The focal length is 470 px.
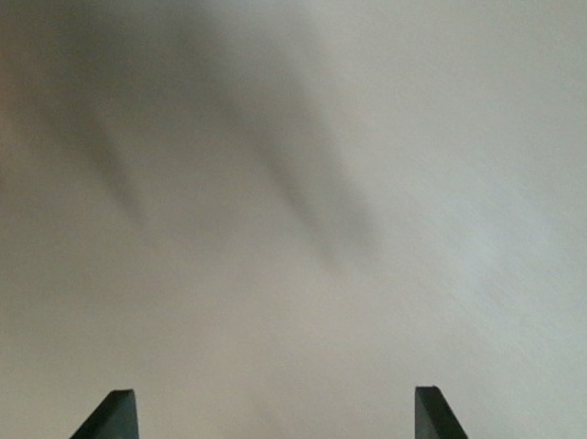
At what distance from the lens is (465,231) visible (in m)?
0.257

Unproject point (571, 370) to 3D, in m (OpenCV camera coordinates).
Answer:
(0.162, 0.088, 0.267)

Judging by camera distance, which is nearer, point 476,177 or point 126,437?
point 126,437

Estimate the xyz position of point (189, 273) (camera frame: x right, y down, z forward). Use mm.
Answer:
(-61, 32, 279)

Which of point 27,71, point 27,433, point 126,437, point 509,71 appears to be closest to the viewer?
point 126,437

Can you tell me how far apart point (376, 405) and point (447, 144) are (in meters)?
0.160

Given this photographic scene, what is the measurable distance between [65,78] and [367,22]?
0.167m

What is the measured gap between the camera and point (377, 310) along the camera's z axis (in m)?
0.272

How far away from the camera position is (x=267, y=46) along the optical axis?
9.79 inches

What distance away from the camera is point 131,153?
266mm

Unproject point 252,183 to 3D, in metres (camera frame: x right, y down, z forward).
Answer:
(-0.023, -0.020, 0.264)

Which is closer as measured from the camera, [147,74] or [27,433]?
[147,74]

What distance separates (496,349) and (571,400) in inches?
2.21

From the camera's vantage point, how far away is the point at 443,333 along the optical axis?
270 millimetres

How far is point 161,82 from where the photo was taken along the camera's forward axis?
0.257 metres

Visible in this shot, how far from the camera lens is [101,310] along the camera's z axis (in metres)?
0.289

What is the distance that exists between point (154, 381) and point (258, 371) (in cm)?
6.7

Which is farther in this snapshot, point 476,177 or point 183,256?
point 183,256

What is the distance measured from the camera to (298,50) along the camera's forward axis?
0.813 feet

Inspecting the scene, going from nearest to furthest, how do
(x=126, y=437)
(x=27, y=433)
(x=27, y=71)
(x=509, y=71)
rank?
(x=126, y=437), (x=509, y=71), (x=27, y=71), (x=27, y=433)

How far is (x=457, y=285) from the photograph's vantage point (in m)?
0.264

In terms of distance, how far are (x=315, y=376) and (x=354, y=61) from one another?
0.182m

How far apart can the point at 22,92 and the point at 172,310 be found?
149mm
